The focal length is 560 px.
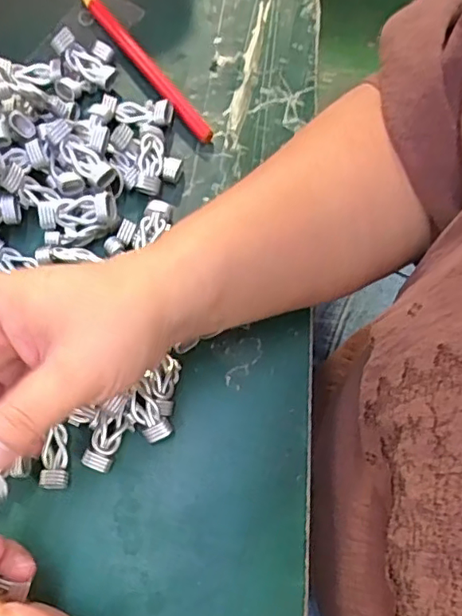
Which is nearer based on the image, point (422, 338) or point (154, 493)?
point (422, 338)

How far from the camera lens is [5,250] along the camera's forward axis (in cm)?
32.4

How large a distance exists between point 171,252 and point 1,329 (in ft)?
0.25

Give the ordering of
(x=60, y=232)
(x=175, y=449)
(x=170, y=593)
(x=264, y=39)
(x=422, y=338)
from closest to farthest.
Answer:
1. (x=422, y=338)
2. (x=170, y=593)
3. (x=175, y=449)
4. (x=60, y=232)
5. (x=264, y=39)

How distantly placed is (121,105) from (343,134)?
0.480ft

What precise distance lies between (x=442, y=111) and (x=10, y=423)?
0.769 feet

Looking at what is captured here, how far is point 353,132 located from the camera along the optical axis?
0.30m

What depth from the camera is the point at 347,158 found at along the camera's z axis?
29.5 centimetres

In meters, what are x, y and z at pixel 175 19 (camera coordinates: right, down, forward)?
(-0.040, -0.182, 0.407)

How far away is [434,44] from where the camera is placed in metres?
0.29

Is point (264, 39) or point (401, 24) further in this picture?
point (264, 39)

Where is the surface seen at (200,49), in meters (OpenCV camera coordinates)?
(-0.023, -0.158, 0.394)

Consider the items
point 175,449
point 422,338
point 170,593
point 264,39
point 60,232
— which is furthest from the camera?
point 264,39

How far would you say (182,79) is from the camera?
38.5 cm

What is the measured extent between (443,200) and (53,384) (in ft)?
0.68

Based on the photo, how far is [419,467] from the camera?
21.7 centimetres

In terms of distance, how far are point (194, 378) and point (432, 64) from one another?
0.592 feet

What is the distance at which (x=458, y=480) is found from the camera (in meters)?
0.20

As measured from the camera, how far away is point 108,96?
0.37m

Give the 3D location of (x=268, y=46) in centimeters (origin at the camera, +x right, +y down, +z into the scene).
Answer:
(2.0, -16.0, 40.0)

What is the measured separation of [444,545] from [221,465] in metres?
0.12

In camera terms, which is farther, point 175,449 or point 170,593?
point 175,449

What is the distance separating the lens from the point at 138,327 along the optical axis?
0.722 feet
